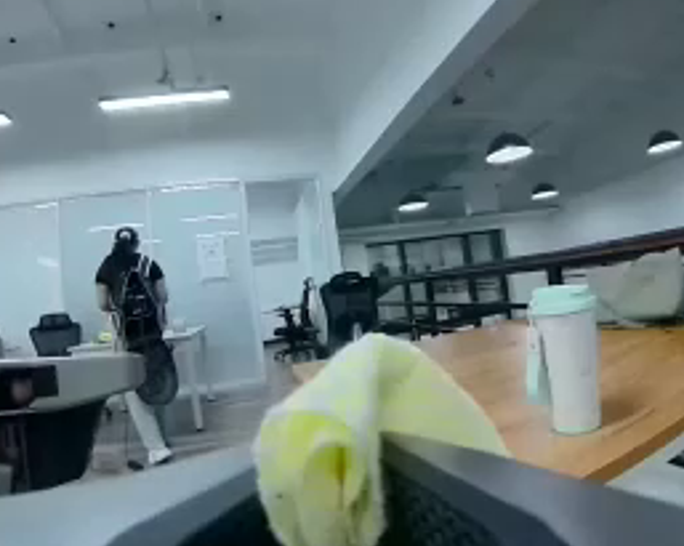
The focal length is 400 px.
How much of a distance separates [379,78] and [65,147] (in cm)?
370.0

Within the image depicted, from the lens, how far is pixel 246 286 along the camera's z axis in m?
4.388

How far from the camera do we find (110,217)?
4.121 metres

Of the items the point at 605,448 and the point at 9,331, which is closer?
the point at 605,448

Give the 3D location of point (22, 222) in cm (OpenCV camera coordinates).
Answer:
(-368.2, -51.6, 391.3)

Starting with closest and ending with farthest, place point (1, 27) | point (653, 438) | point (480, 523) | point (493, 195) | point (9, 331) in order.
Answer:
point (480, 523) < point (653, 438) < point (1, 27) < point (9, 331) < point (493, 195)

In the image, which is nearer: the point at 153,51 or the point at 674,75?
the point at 153,51

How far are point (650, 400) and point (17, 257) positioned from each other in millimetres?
5357

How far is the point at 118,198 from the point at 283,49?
8.121ft

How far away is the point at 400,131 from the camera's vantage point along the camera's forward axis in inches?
121.64

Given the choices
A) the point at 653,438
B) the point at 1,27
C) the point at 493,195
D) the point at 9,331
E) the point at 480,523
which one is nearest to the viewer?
the point at 480,523

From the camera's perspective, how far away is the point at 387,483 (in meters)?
0.091

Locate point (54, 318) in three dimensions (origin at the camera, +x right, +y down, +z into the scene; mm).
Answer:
(-2828, 492, 3503)

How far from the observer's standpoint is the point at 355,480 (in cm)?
8.6

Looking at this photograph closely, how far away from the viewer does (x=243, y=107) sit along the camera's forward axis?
445.0cm

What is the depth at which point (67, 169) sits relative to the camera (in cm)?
403.6

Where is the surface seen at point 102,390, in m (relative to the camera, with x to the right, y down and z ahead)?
(-0.129, 0.065, 0.198)

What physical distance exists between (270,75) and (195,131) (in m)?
1.092

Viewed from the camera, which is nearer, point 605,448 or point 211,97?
point 605,448

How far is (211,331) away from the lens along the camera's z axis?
427.0cm

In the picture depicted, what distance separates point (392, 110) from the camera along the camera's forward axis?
9.244 feet

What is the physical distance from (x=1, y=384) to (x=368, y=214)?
19.429ft

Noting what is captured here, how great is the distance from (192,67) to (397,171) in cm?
326.2
